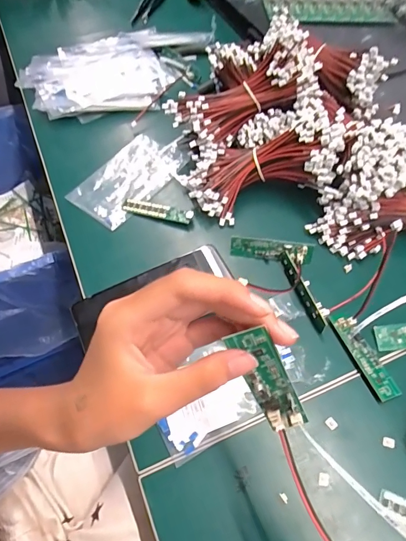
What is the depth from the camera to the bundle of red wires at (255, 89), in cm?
44.0
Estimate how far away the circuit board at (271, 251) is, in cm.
39.8
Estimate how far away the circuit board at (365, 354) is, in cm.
33.9
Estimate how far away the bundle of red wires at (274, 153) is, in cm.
42.2
